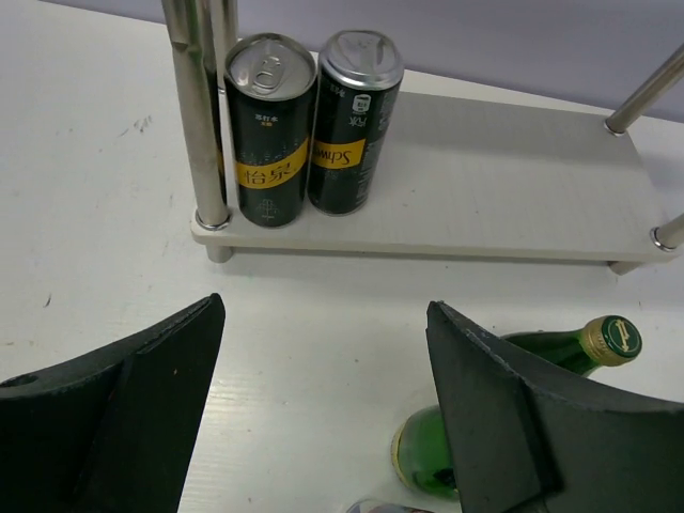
Which one is closer up, the surface at [130, 253] or the surface at [605, 299]?
(1) the surface at [130, 253]
(2) the surface at [605, 299]
Answer: (1)
Which one is closer up, the surface at [195, 254] or the surface at [261, 93]?
(1) the surface at [195, 254]
(2) the surface at [261, 93]
Answer: (2)
Which one is closer up, the surface at [618, 286] or the surface at [360, 236]?
(1) the surface at [360, 236]
(2) the surface at [618, 286]
Answer: (1)
camera to the surface at [206, 286] distance pls
(1) 40 centimeters
(2) 20 centimeters
Answer: (1)
Can you estimate how far the surface at [605, 299] is from the surface at [206, 286]?
(1) 102 centimeters
(2) 67 centimeters
(3) 44 centimeters
Answer: (3)
How far is the surface at [195, 254] to the surface at [130, 253]?
(1) 11 centimeters
(2) 6 centimeters
Answer: (2)
